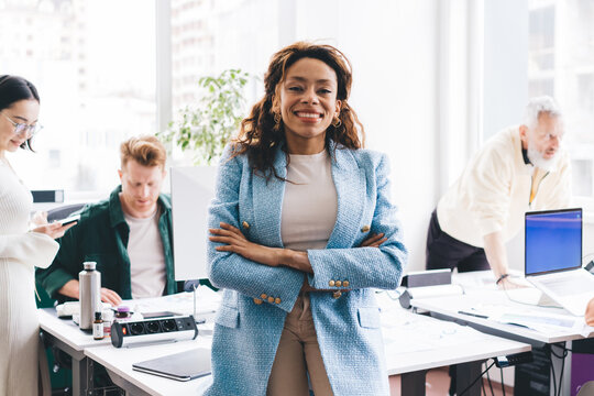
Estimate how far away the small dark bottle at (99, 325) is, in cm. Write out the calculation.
Endpoints: (98, 311), (98, 340)
Physical size ≈ 9.6 cm
Size in the image = 340 - 311 = 29 px
Focal length ≈ 660 px
Depth = focal length * physical size / size in the image = 660 * 9.6 / 29 = 218.5 cm
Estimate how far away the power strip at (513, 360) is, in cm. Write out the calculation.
Endpoints: (494, 363), (532, 356)
Physical size ≈ 13.2 cm
Size in the image = sqrt((532 - 494)^2 + (363 - 356)^2) = 39 px
Depth = focal length * physical size / size in the image = 660 * 13.2 / 39 = 223.4 cm
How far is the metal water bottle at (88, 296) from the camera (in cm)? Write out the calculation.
Endpoints: (90, 261), (90, 331)
Physical size ≈ 24.0 cm
Size in the image = 331 - 261 = 70 px
Depth = focal length * physical size / size in the image = 660 * 24.0 / 70 = 226.3 cm
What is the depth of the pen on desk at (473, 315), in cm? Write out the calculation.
Endpoints: (458, 311), (488, 317)
Physical size ≈ 12.0 cm
Size in the image = sqrt((488 - 458)^2 + (317 - 311)^2) = 31 px
Depth = focal length * physical size / size in the image = 660 * 12.0 / 31 = 255.5 cm
